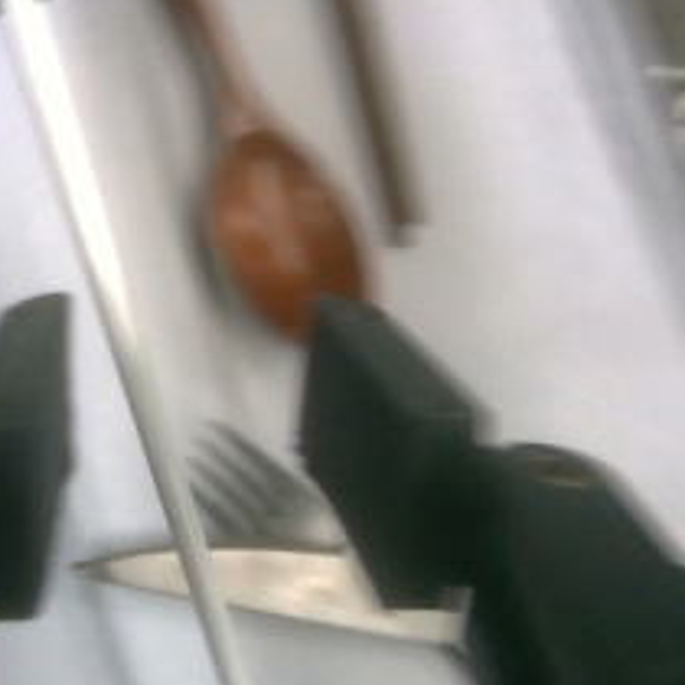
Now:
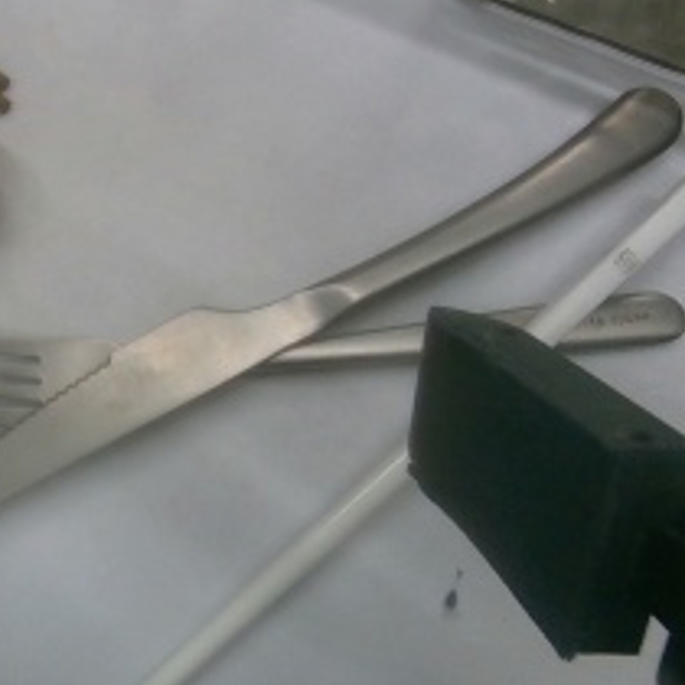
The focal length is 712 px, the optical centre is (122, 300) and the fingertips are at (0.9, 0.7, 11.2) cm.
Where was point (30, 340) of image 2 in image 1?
[298, 483]
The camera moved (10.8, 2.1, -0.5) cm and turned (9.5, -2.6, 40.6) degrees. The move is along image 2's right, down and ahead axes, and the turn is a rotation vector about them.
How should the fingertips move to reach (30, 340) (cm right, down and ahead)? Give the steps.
In image 1: (298, 483)
Lens distortion: small
Without the rotation = (298, 483) rotated by (-9.5, 2.6, -40.6) degrees = (461, 426)
Shift in x = 461 − 30 = 431 px
Pixels from centre = 461 − 122 = 339 px
Depth = (focal length × move right − pixels from centre × move ahead) / shift = (712 × 10.8 − 339 × (-0.5)) / 431 = (7689.6 − (-169.5)) / 431 = 7859.1 / 431 = 18.2 cm
Right of the camera = (x − centre x) × depth / focal length = (30 − 122) × 18.2 / 712 = -2.4 cm
Down from the camera = (y − centre y) × depth / focal length = (340 − 300) × 18.2 / 712 = 1.0 cm
Offset = (right, down, depth) − fingertips = (-2.4, 1.0, 18.2) − (0.9, 0.7, 11.2) = (-3.3, 0.3, 7.0) cm
Between the fingers? no
